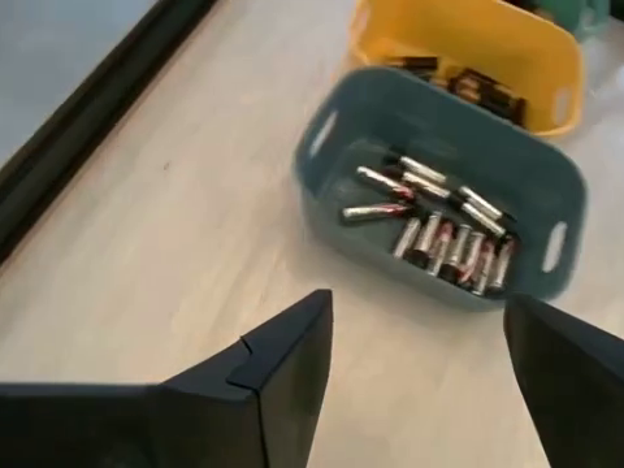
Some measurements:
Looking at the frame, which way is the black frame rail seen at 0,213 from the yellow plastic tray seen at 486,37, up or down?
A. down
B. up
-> A.
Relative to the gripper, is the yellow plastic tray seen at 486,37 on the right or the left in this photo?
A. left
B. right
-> B.
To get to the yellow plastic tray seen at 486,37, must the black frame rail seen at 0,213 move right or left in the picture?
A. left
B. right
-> B.
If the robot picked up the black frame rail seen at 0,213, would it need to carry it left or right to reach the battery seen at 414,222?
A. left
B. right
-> B.
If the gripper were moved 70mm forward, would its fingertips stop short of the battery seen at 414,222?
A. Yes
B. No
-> A.
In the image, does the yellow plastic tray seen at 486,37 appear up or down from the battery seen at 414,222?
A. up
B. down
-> A.
